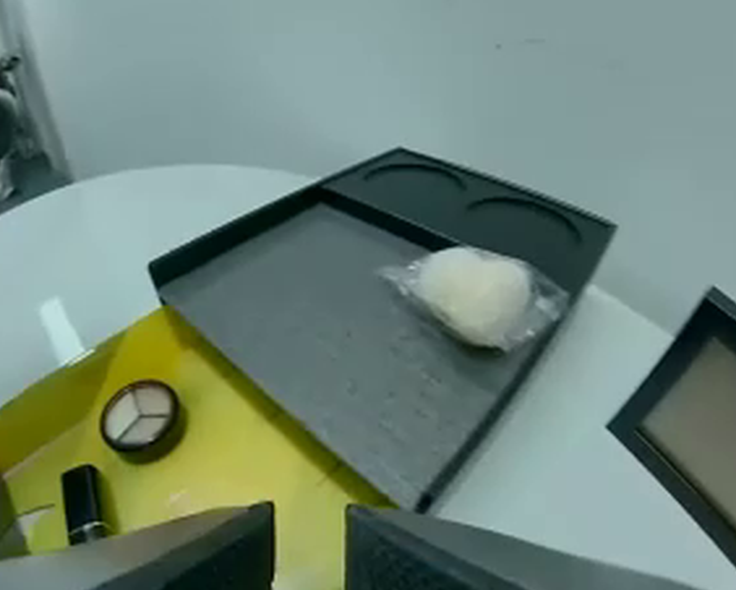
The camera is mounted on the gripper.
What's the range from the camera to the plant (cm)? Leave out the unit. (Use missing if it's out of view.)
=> missing
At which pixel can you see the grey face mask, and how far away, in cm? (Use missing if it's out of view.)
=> missing
